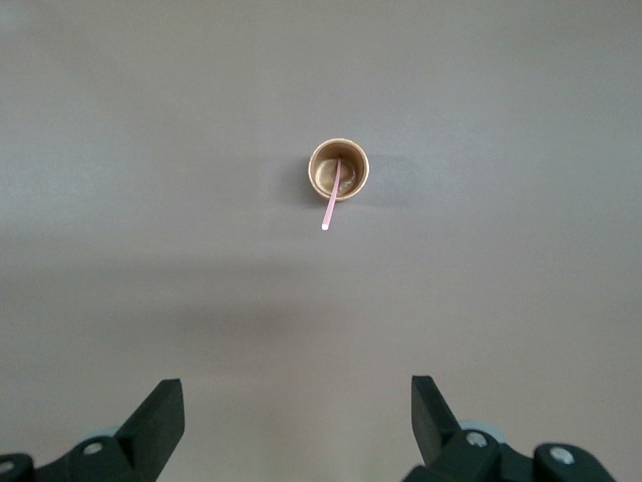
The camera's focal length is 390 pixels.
Please compute the straight-line distance between the spot at pixel [490, 306] and the spot at pixel [579, 393].
A) 23 cm
B) 39 cm
C) 68 cm
Answer: A)
What's the straight distance from the spot at pixel [154, 216] over to the spot at pixel [129, 353]?
A) 25 cm
B) 44 cm
C) 14 cm
Answer: A)
How far off is the spot at pixel [411, 269] from whoever took this picture?
A) 66 cm
B) 41 cm
C) 16 cm
D) 26 cm
Answer: A)
Distance of the spot at pixel [490, 306] from the lens?
A) 45 cm
B) 31 cm
C) 21 cm
D) 66 cm
Answer: D)
